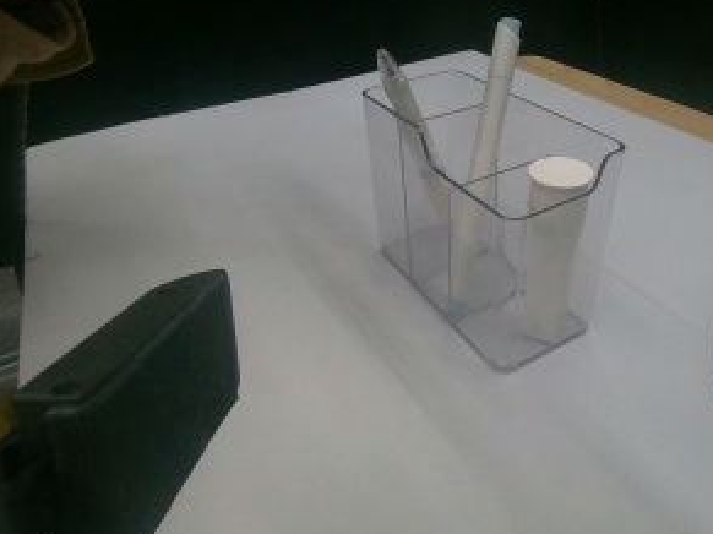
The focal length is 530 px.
**Question:** Compute the depth difference, the spot at pixel (285, 128) minus the white tube at (550, 246).
**Answer:** ~0.299 meters

**Question:** What's the straight distance from the box at (493, 226) over to the white tube at (550, 246)?
**Answer:** ~0.026 meters

**Question:** the spot at pixel (109, 373) further from lens than the box at (493, 226)
**Answer:** no

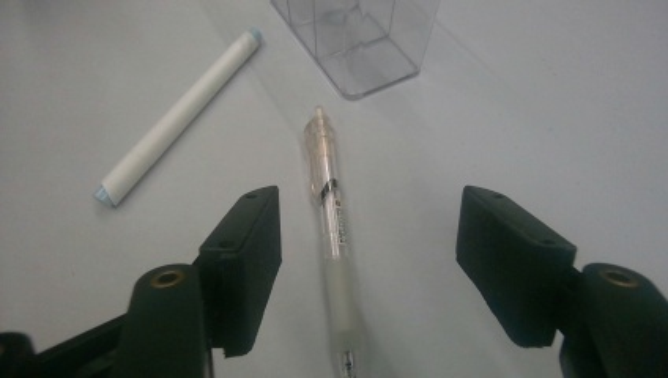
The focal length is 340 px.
**Question:** Compute the depth difference, the spot at pixel (553, 92) minus the spot at pixel (402, 300).
**Answer:** ~0.067 meters

**Question:** What's the straight distance from the spot at pixel (249, 68) over to the spot at pixel (402, 300)?
**Answer:** ~0.174 meters

**Question:** the spot at pixel (145, 233) further from lens than the spot at pixel (508, 114)
**Answer:** no

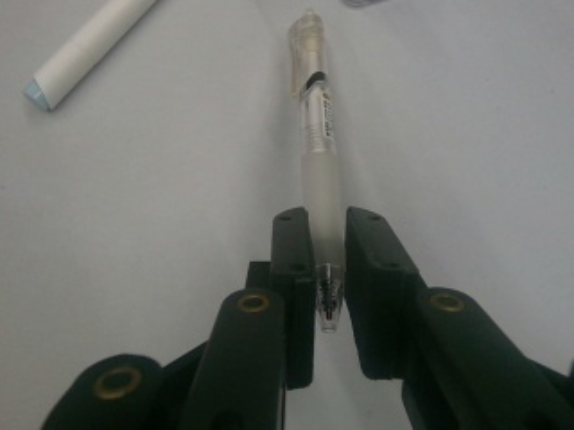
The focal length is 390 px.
**Question:** Compute the depth difference, the spot at pixel (549, 31) minus the spot at pixel (278, 326).
**Answer:** ~0.131 meters

**Question:** What's the straight distance from the spot at pixel (549, 31) over to the spot at pixel (205, 20)?
**Answer:** ~0.170 meters

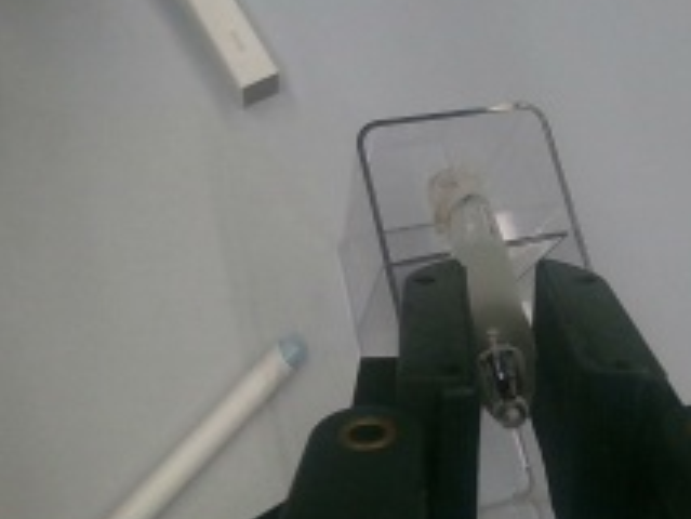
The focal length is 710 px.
**Question:** What's the straight distance from the spot at pixel (348, 4) over to the spot at pixel (215, 335)?
**Answer:** ~0.171 meters

